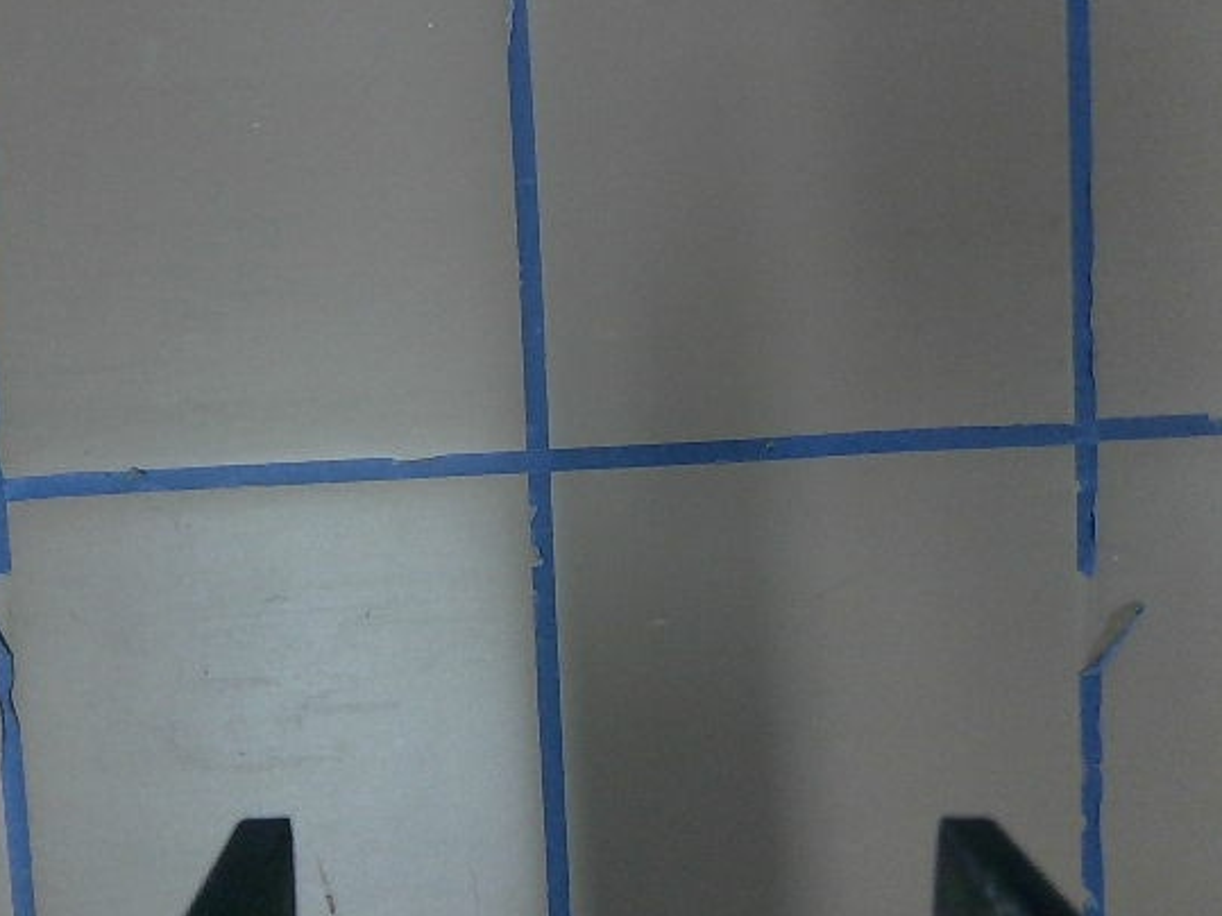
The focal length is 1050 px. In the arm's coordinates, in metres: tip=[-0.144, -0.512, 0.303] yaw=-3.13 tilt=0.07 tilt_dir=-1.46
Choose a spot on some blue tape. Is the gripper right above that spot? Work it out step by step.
Blue tape: pixel (12, 751)
Where the gripper would land: (559, 569)
Error right in the image ≈ -0.245 m
Error up in the image ≈ -0.079 m
Image right, in the arm's axes = (cos(yaw), sin(yaw)) = (cos(-3.13), sin(-3.13)) = (-1.000, -0.012)
Image up, in the arm's axes = (-sin(yaw), cos(yaw)) = (0.012, -1.000)
Move = error right × image right + error up × image up = -0.245 × (-1.000, -0.012) + (-0.079) × (0.012, -1.000) = (0.244, 0.082) m
Goal = tip + move = (-0.144, -0.512) + (0.244, 0.082) = (0.100, -0.430) m
Length of the move = √(0.244² + 0.082²) = 0.257 m
Lined up (within 0.02 m)? 0.257 ≥ 0.02, so no
